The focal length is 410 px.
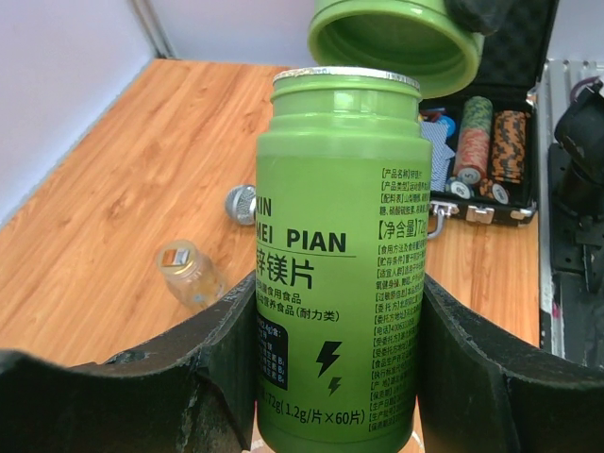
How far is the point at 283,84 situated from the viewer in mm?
101

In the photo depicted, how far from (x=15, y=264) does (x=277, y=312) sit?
59.4 centimetres

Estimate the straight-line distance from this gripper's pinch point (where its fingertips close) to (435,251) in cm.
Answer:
34.5

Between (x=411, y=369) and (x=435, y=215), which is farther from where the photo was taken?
(x=435, y=215)

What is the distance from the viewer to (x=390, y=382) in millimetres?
104

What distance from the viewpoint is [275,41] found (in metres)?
0.783

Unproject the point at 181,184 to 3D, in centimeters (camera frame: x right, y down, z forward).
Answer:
(-17.1, -6.0, 60.8)

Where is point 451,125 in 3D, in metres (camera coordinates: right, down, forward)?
(0.208, -0.141, 0.550)

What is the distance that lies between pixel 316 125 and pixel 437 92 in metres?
0.055

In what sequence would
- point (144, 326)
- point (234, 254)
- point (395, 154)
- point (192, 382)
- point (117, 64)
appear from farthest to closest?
point (117, 64) > point (234, 254) > point (144, 326) > point (395, 154) > point (192, 382)

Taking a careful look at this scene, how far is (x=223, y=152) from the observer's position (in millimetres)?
636

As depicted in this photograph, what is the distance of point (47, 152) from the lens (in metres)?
0.691

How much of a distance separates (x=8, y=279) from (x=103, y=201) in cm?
14.9

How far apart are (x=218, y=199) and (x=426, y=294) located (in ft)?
1.599

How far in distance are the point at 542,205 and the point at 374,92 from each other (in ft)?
1.547

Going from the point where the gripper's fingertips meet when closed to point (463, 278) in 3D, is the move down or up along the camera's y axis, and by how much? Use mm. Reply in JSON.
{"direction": "down", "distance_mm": 39}

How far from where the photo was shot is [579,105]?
37.1cm

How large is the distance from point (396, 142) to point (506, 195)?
434 mm

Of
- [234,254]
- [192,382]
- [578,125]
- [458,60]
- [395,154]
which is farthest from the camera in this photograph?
[234,254]

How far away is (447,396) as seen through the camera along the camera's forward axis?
0.091 meters

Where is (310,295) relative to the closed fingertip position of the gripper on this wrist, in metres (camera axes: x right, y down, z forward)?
(-0.012, -0.002, -0.050)

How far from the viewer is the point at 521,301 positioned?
40.7 centimetres

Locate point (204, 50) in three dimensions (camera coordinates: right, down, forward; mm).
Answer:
(-196, -358, 855)

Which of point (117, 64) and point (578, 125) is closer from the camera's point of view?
point (578, 125)

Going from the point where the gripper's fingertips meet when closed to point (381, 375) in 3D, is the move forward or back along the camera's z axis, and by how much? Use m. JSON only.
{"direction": "back", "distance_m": 0.047}

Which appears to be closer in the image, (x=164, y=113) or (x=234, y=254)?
(x=234, y=254)

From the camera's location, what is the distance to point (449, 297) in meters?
0.112
